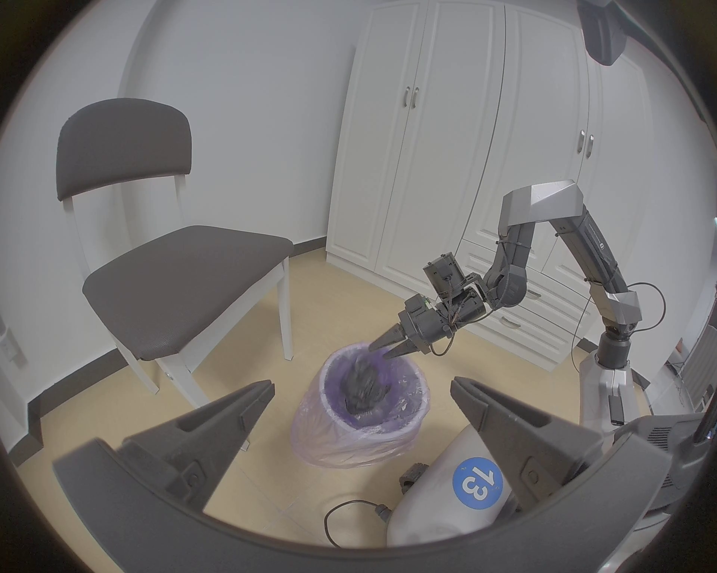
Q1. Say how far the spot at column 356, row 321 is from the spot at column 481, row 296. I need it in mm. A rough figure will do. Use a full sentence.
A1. The straight-line distance between the spot at column 356, row 321 and the spot at column 481, row 296 is 660 millimeters.

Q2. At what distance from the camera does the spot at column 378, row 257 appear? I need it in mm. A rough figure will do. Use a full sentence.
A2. From the lens, the spot at column 378, row 257 is about 1111 millimeters away.

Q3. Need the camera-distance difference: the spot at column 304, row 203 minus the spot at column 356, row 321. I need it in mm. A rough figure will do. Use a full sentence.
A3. With the spot at column 356, row 321 set to zero depth, the spot at column 304, row 203 sits at 334 millimeters.

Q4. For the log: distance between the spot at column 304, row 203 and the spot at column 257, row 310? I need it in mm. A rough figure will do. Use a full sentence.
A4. Measured in 3D, the distance from the spot at column 304, row 203 to the spot at column 257, row 310 is 797 millimeters.

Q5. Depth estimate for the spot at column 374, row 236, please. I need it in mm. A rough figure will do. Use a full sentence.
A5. As far as I can tell, the spot at column 374, row 236 is 1076 millimeters from the camera.

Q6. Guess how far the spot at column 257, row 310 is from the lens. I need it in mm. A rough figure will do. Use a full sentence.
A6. The spot at column 257, row 310 has a depth from the camera of 834 millimeters.

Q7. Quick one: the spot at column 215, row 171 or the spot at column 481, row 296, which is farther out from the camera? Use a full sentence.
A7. For the spot at column 481, row 296 versus the spot at column 215, row 171, the deeper object is the spot at column 215, row 171.

